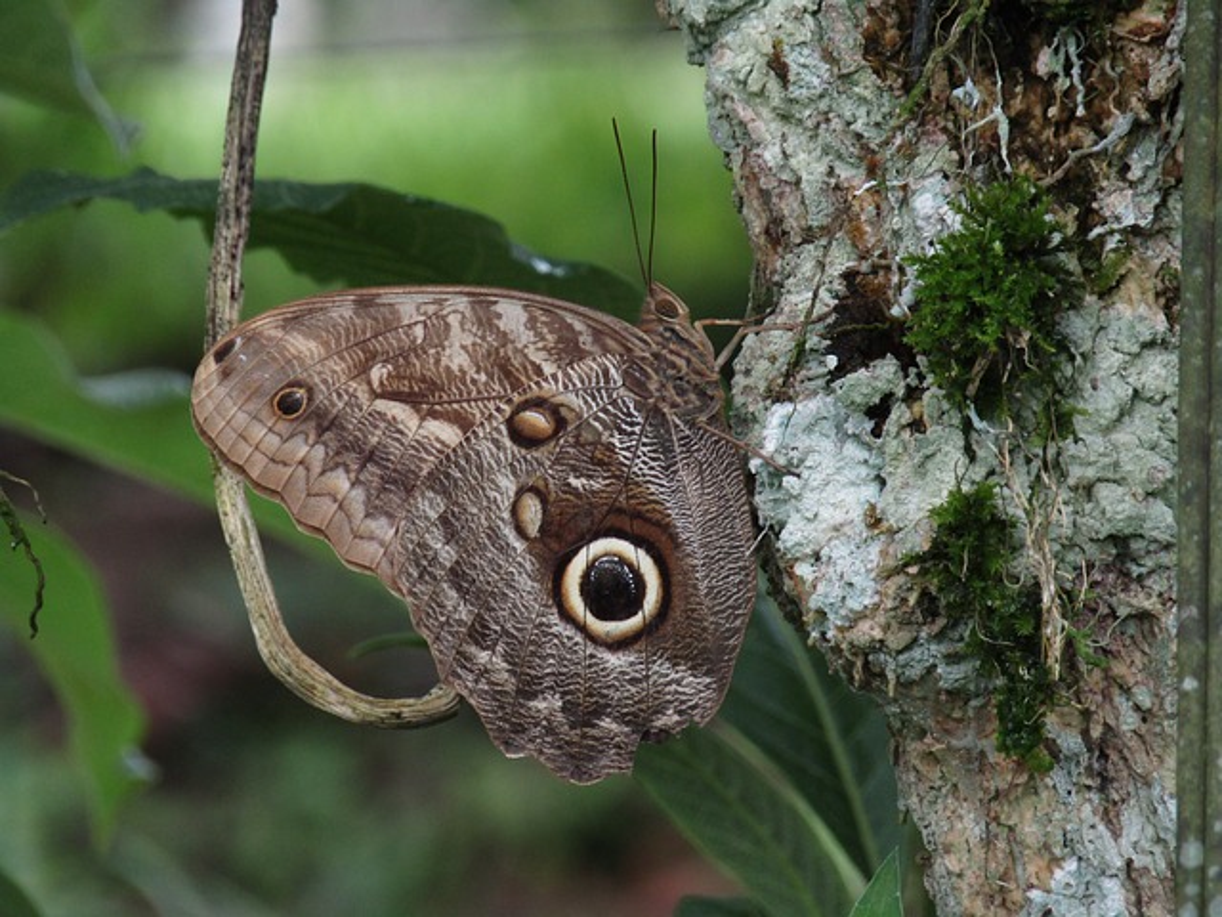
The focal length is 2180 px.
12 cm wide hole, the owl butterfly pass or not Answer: yes
